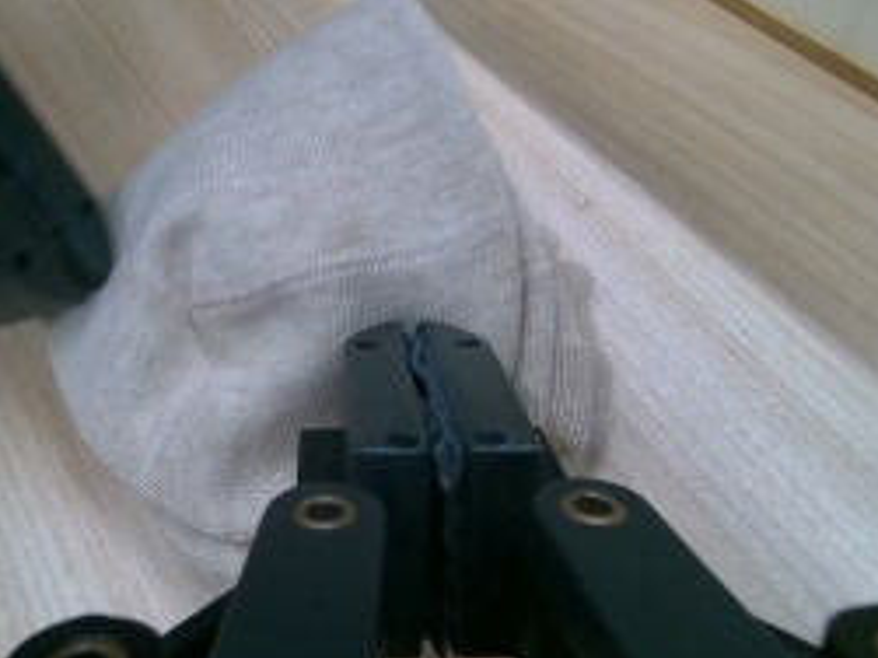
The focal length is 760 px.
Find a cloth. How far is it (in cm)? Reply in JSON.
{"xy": [316, 218], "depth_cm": 9.7}
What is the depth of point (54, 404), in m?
0.136
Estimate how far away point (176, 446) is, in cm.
9.8
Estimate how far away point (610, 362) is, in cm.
12.3
